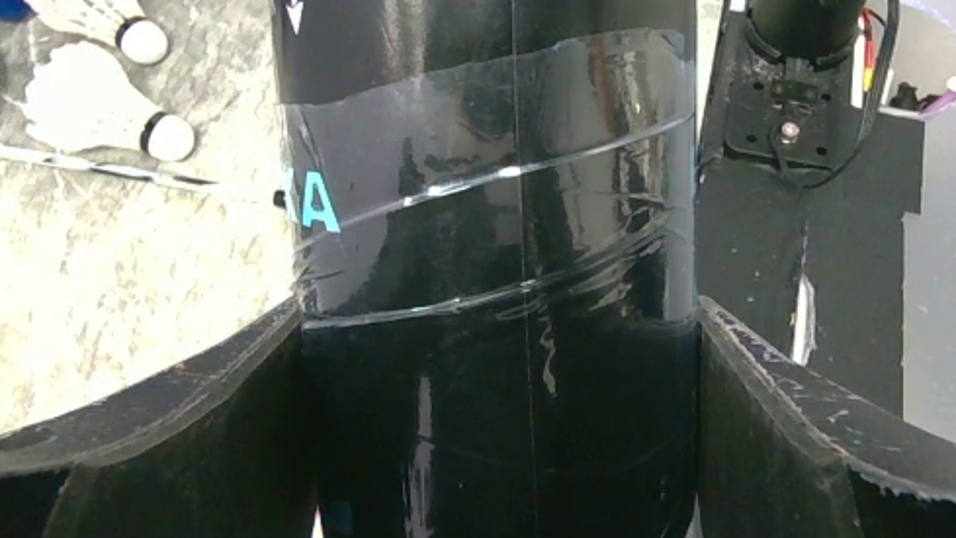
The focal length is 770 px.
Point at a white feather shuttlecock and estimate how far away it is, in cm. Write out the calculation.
Pixel: (85, 104)
Opposite edges: (106, 145), (115, 58)
Size in pixels = √((115 - 106)² + (145 - 58)²) = 87 px
Real size ≈ 5.3 cm
Distance = focal length × real size / size in pixels = 770 × 5.3 / 87 = 46.9 cm
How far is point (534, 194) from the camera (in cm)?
9.4
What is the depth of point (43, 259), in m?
0.432
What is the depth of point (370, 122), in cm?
9.3
